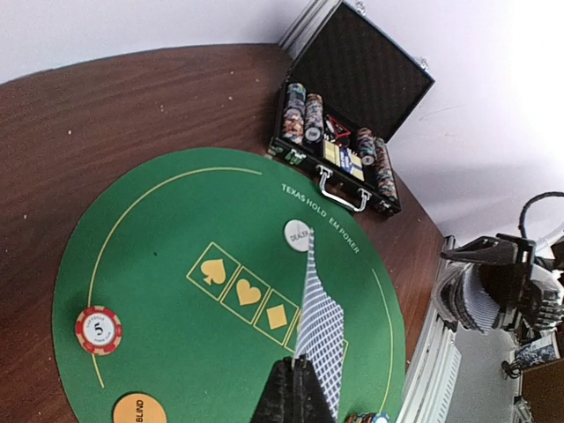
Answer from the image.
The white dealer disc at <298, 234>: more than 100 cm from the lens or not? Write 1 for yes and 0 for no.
0

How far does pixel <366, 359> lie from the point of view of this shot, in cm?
37.7 cm or so.

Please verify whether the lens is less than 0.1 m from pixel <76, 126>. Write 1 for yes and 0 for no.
0

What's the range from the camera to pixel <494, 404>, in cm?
Its depth is about 52.2 cm.

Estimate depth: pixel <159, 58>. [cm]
The depth is 43.0 cm.

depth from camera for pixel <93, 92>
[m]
0.325 m or so.

